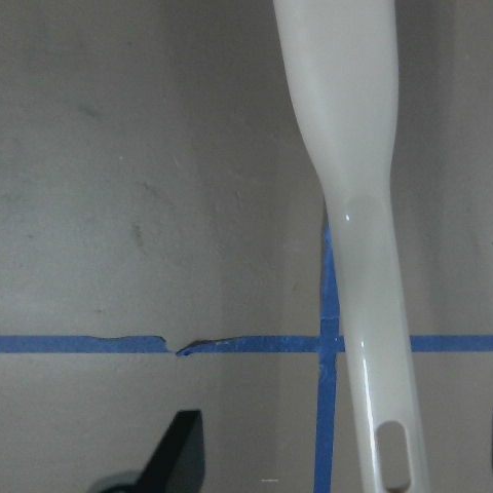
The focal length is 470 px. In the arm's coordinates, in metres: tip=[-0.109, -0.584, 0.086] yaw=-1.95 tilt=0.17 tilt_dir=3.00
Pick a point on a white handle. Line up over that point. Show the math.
White handle: pixel (339, 43)
Where the gripper would land: (327, 318)
Offset right in the image ≈ 0.001 m
Offset up in the image ≈ 0.122 m
Image right, in the arm's axes = (cos(yaw), sin(yaw)) = (cos(-1.95), sin(-1.95)) = (-0.370, -0.929)
Image up, in the arm's axes = (-sin(yaw), cos(yaw)) = (0.929, -0.370)
Move = offset right × image right + offset up × image up = 0.001 × (-0.370, -0.929) + 0.122 × (0.929, -0.370) = (0.113, -0.046) m
Target = tip + move = (-0.109, -0.584) + (0.113, -0.046) = (0.004, -0.630) m
Distance to move = √(0.113² + (-0.046)²) = 0.122 m
Lined up already (within 0.02 m)? 0.122 ≥ 0.02, so no
